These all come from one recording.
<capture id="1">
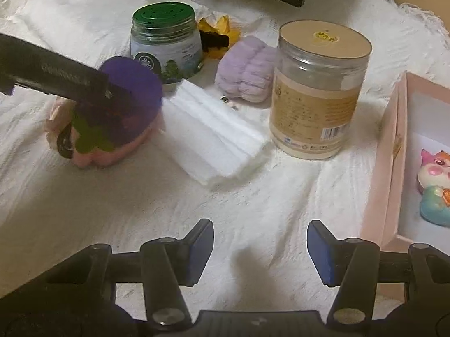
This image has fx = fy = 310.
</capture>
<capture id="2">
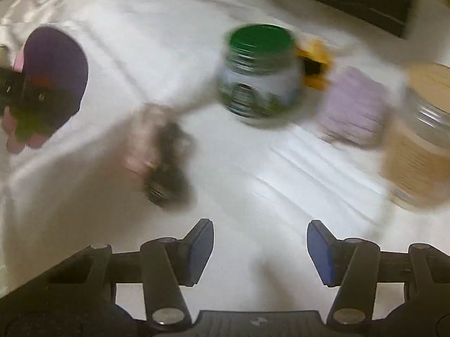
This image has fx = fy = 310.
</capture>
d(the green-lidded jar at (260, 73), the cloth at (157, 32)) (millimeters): 223
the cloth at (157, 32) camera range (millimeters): 398
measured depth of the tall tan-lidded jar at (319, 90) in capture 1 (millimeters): 221
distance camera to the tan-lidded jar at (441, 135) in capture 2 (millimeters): 184
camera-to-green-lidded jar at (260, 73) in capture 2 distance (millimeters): 269
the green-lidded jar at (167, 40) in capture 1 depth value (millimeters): 280
